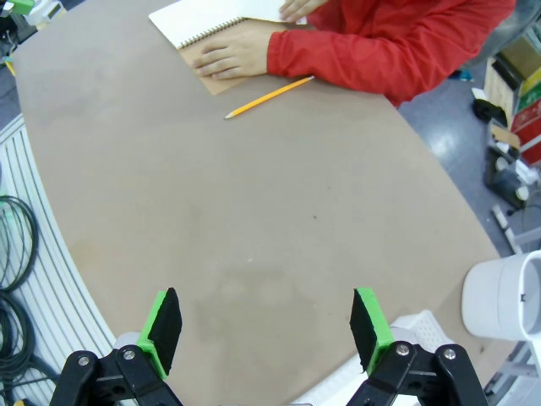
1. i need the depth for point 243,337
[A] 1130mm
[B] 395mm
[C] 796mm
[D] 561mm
[B] 395mm
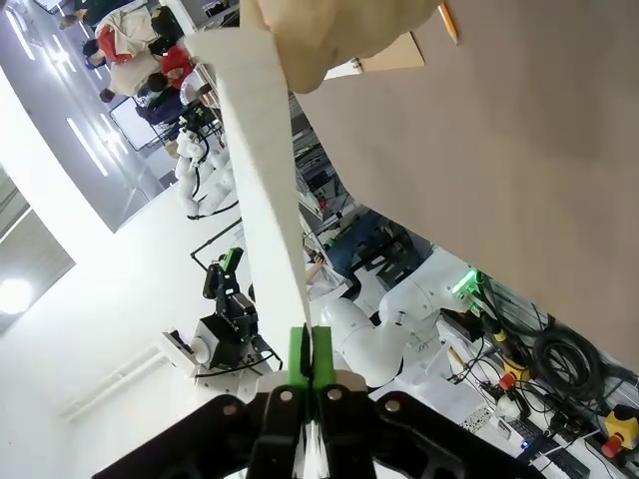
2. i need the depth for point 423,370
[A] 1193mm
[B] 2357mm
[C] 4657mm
[A] 1193mm
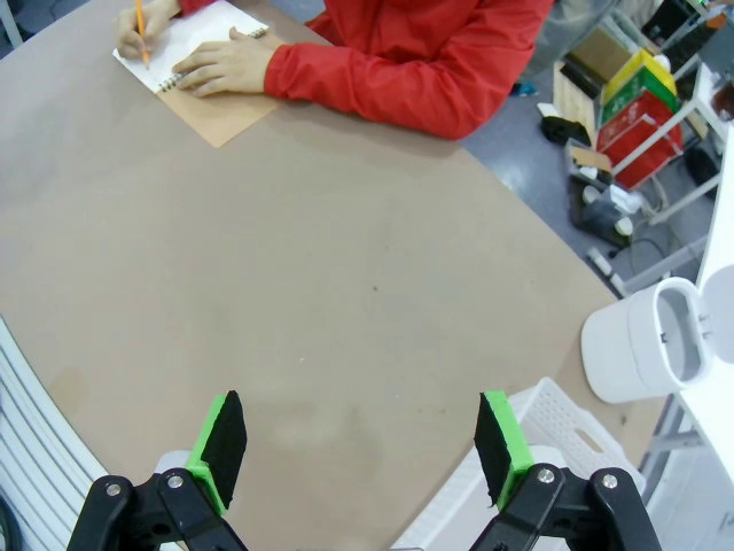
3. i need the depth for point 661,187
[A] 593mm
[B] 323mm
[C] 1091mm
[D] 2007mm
[D] 2007mm
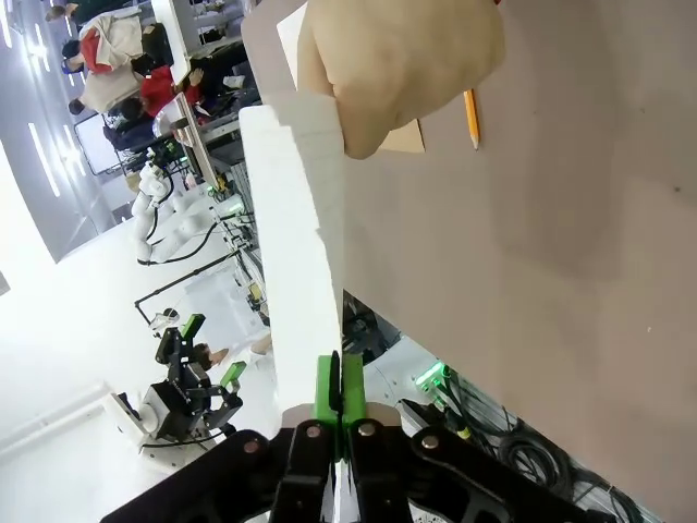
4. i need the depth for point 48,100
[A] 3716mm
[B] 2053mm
[A] 3716mm
